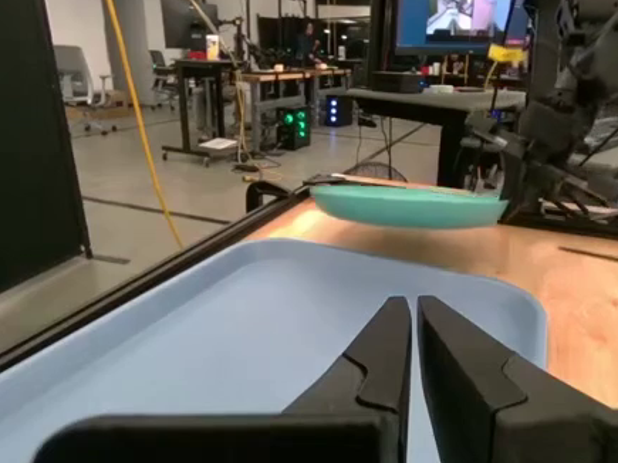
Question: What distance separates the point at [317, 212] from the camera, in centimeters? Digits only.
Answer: 80.3

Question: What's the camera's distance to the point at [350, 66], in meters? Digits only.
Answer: 5.222

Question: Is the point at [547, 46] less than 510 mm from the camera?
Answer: No

